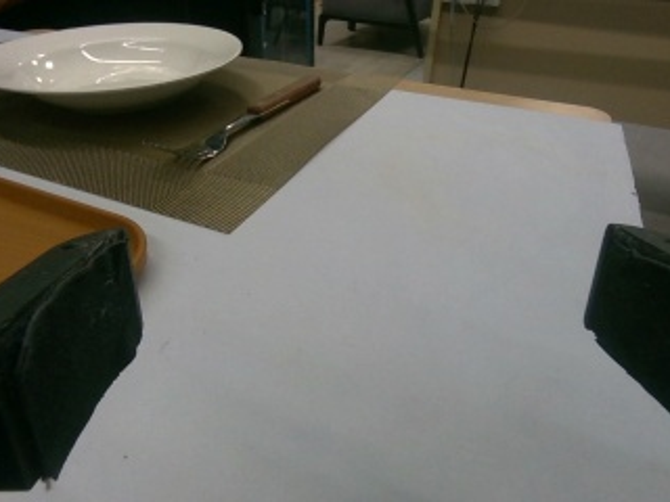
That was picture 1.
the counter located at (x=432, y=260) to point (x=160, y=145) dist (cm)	21.1
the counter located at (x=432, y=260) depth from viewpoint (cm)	21.6
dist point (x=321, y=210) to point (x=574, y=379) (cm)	14.6
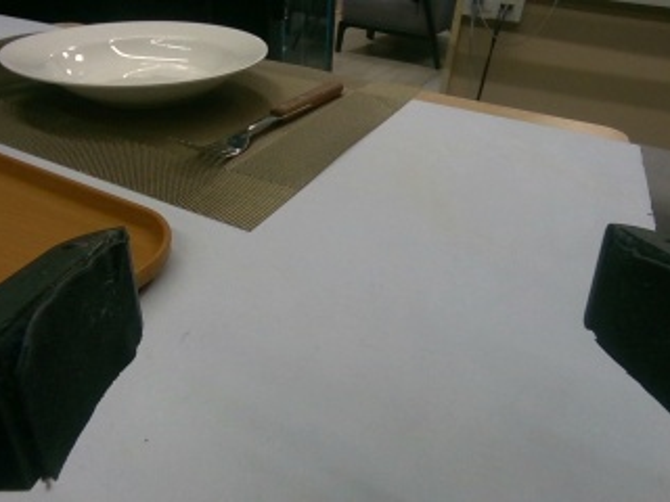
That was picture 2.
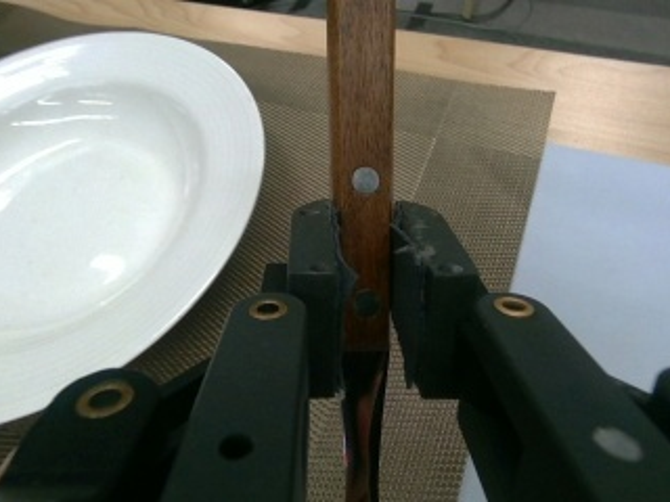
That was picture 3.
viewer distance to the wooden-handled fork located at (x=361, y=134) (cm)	9.2
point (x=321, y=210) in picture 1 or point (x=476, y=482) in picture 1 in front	point (x=476, y=482) in picture 1
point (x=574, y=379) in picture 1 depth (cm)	16.1
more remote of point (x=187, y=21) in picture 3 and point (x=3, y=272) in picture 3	point (x=187, y=21) in picture 3
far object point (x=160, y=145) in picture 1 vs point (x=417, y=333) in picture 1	point (x=160, y=145) in picture 1
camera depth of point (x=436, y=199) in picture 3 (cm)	21.9
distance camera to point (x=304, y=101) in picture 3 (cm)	26.3
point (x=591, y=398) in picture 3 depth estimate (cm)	5.4
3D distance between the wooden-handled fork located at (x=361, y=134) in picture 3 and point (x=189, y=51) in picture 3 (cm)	18.6
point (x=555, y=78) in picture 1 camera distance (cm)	132.7
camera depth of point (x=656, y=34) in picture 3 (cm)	128.9
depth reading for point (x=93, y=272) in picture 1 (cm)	7.2
